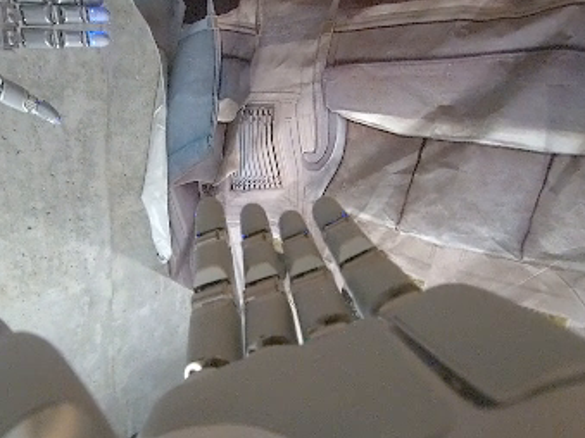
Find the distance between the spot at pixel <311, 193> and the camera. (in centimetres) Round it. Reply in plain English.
The estimated depth of the spot at pixel <311, 193> from the camera is 87 centimetres.
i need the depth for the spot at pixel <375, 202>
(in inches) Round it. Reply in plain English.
In this image, the depth of the spot at pixel <375, 202> is roughly 29 inches.
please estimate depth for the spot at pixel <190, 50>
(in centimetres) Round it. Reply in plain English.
The spot at pixel <190, 50> has a depth from the camera of 100 centimetres.
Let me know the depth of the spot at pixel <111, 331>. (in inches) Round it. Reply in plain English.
The z-distance from the camera to the spot at pixel <111, 331> is 48 inches.
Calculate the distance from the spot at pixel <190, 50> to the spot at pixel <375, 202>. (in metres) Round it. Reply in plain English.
Going straight from the spot at pixel <190, 50> to the spot at pixel <375, 202> covers 0.60 metres.
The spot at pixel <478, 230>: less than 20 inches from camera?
no
